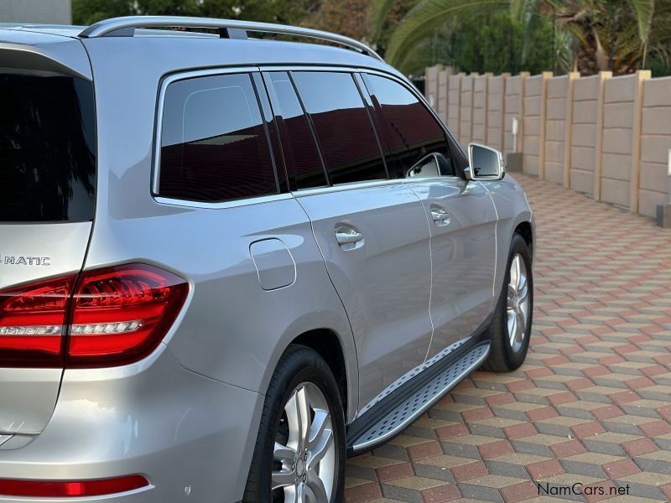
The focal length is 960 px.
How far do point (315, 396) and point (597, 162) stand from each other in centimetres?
1370

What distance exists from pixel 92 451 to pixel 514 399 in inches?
139

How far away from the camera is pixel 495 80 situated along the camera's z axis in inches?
893

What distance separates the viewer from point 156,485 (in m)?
2.44

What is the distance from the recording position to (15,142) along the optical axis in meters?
2.53

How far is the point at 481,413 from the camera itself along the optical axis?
204 inches

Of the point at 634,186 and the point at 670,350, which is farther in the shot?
the point at 634,186

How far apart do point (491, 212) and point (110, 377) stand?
3250 mm

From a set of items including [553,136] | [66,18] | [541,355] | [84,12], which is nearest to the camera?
[541,355]

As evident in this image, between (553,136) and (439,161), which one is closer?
(439,161)

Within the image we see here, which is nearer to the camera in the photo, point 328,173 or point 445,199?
point 328,173

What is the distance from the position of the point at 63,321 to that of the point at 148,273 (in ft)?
0.79

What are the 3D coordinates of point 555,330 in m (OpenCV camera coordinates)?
(1.65, 0.59, 7.17)

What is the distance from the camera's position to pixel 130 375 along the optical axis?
2.39 meters

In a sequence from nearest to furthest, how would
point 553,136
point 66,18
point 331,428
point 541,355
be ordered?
1. point 331,428
2. point 541,355
3. point 66,18
4. point 553,136

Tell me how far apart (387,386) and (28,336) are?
1.92m

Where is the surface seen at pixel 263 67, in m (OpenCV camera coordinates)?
(-0.25, -0.65, 3.39)

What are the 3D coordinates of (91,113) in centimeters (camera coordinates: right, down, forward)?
(-64, -36, 252)

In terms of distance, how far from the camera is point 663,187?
538 inches

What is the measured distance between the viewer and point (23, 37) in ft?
8.48

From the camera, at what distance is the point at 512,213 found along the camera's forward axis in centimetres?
558

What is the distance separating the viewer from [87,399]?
236 centimetres

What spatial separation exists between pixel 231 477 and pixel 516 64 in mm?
26451
